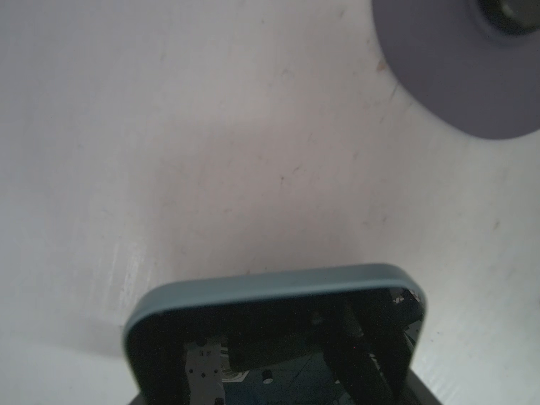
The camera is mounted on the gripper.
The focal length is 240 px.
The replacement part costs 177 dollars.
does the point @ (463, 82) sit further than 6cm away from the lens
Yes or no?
Yes
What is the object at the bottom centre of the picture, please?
It looks like a phone with a dark, reflective screen and a pale blue-green edge.
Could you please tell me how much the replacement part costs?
177 dollars
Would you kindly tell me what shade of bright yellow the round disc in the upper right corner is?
The round disc isn't yellow; it is a purplish grey.
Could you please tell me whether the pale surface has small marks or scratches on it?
Yes, it does.
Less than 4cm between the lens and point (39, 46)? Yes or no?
No
